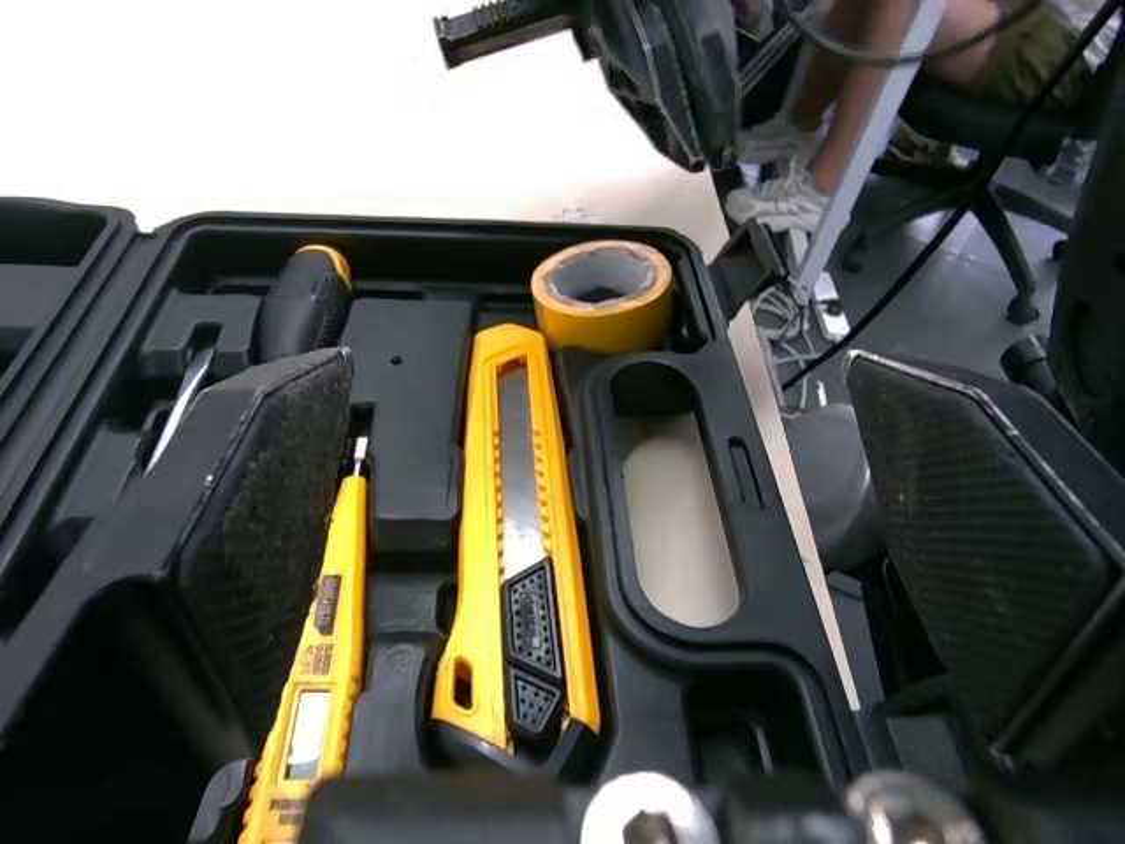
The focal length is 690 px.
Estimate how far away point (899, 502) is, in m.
0.086
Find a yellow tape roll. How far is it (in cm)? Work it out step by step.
Location: (603, 291)
Endpoints: (533, 297), (670, 297)
Apparent size = 670 - 533 = 137 px
True size ≈ 4.4 cm
Distance from the camera = focal length · true size / apparent size = 690 · 4.4 / 137 = 22.2 cm
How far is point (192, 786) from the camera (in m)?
0.064
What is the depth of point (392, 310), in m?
0.229
